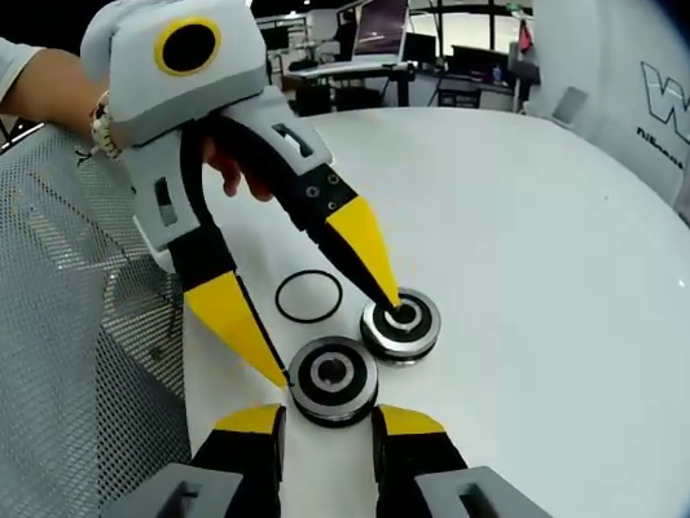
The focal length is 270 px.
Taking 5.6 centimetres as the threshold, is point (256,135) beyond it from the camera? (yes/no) yes
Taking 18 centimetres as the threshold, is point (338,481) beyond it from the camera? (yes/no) no
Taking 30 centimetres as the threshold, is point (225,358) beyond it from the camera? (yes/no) no
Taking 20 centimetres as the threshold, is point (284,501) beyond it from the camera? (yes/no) no
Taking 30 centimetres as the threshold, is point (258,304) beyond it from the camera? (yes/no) no
